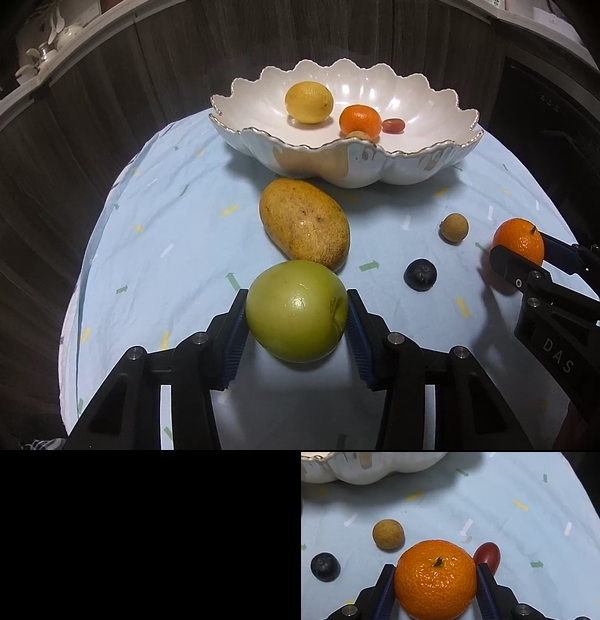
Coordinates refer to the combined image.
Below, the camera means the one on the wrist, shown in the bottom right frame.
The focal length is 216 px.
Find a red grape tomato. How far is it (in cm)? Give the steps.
Pixel: (487, 554)
Endpoints: (476, 549), (500, 562)
Apparent size = sqrt((500 - 476)^2 + (562 - 549)^2) = 27 px
Physical size ≈ 1.8 cm
Distance = focal length * physical size / apparent size = 216 * 1.8 / 27 = 14.4 cm
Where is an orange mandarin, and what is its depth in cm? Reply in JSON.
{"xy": [435, 580], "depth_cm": 9.6}
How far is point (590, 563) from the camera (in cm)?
14.3
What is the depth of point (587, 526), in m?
0.17
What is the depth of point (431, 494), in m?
0.19
